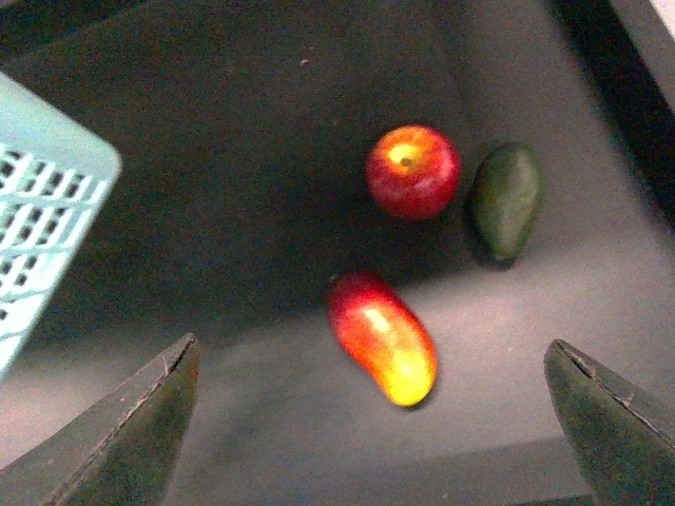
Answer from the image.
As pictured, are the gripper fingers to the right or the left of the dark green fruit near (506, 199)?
Left.
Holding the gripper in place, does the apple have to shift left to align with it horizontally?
Yes.
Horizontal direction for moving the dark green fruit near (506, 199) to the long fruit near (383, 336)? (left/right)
Left.
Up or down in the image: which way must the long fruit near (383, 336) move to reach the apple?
Up.
